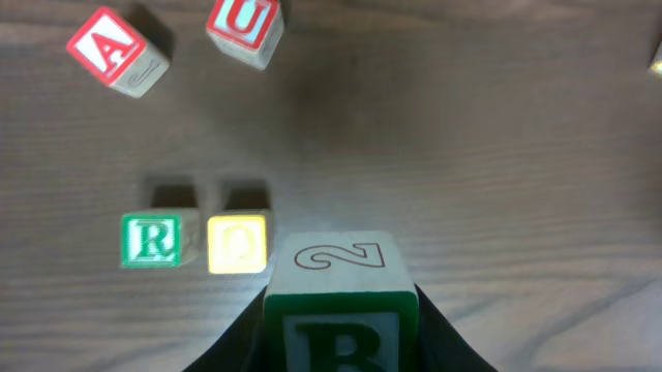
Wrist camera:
(1) gripper aperture needed for the skewed yellow cube located at (235, 230)? [meters]
Solution: Approx. 0.031 m.
(2) Give me the depth of the red-lettered cube located at (111, 50). [meters]
Solution: Approx. 0.169 m.
(3) How far apart, point to point, are the skewed yellow cube located at (235, 230) and the red-lettered cube located at (111, 50)? [meters]
Solution: Approx. 0.111 m.
